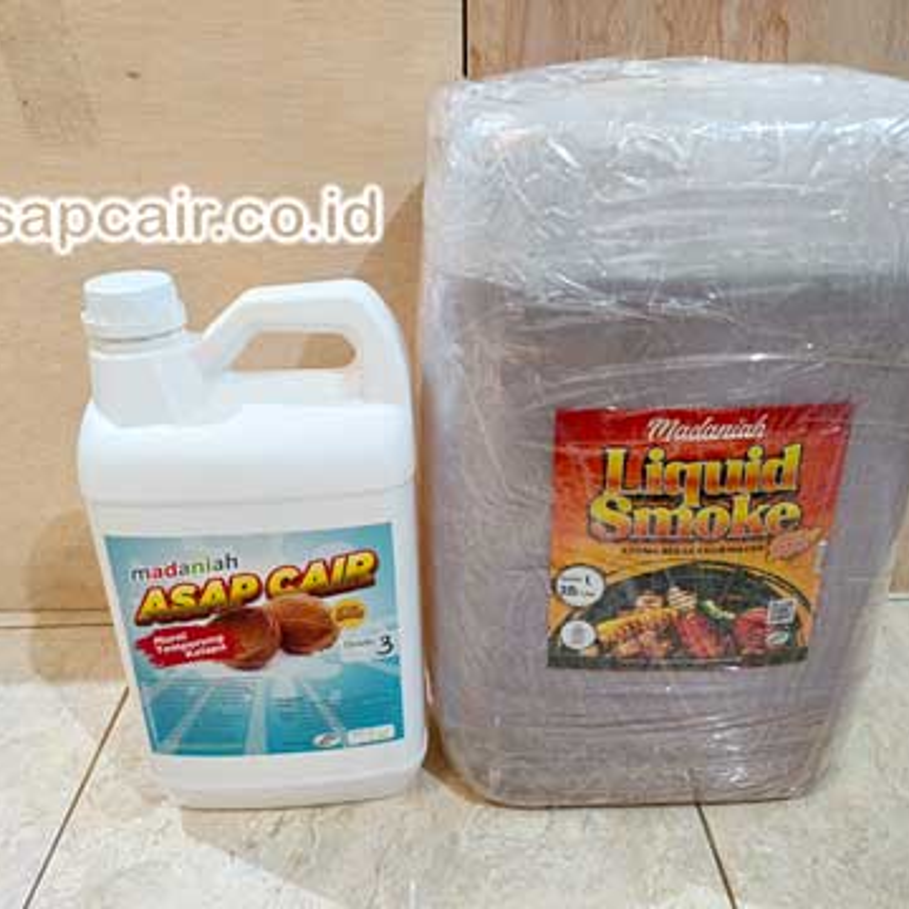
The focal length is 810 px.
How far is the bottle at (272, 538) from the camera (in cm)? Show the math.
Endpoints: (245, 290), (265, 807)
Actual span ~ 32.0 cm
Span in pixels = sqrt((265 - 245)**2 + (807 - 290)**2) = 517 px
Depth = focal length * actual span / span in pixels = 810 * 32.0 / 517 = 50.1 cm
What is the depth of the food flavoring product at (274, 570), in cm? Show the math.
Endpoints: (250, 289), (270, 807)
Actual span ~ 32.1 cm
Span in pixels = sqrt((270 - 250)**2 + (807 - 289)**2) = 518 px
Depth = focal length * actual span / span in pixels = 810 * 32.1 / 518 = 50.2 cm
